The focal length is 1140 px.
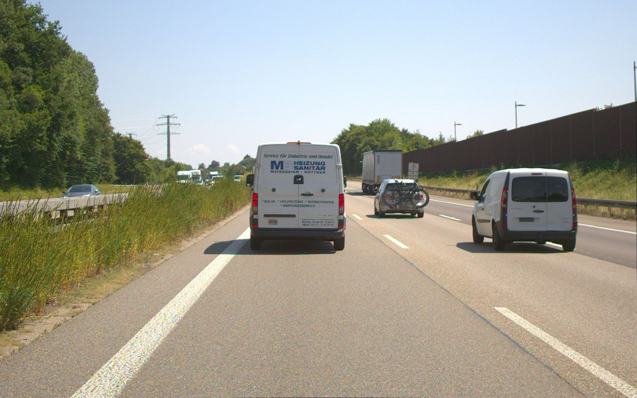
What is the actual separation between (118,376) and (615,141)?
69149mm

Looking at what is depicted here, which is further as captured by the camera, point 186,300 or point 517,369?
point 186,300

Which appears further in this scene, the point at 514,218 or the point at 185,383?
the point at 514,218

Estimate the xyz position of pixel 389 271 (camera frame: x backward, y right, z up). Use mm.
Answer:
(-18809, 1204, -1256)

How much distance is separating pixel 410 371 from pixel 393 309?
14.0 feet

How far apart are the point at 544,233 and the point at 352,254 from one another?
3.98 metres

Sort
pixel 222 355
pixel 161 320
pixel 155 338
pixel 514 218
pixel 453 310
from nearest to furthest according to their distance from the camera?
1. pixel 222 355
2. pixel 155 338
3. pixel 161 320
4. pixel 453 310
5. pixel 514 218

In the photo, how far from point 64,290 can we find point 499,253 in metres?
12.2

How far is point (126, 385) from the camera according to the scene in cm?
836

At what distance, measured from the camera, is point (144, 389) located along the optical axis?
8.18 m

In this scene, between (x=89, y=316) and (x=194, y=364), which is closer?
(x=194, y=364)

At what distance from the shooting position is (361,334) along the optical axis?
1123cm

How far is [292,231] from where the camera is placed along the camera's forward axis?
2219 centimetres

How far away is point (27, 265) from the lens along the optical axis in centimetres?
1220

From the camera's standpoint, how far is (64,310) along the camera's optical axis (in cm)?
1327

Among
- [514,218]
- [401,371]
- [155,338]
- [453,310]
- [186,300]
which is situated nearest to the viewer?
[401,371]

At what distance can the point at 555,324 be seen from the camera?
12116 millimetres

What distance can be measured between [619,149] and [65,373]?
6803 centimetres

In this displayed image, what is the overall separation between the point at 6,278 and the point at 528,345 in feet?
15.9

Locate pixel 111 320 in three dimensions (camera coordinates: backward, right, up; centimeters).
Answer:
(-1204, -216, -133)

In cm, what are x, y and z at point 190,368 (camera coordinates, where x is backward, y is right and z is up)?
(-907, -101, -138)

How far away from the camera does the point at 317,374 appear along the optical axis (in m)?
8.86

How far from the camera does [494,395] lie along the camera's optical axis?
8.07 meters
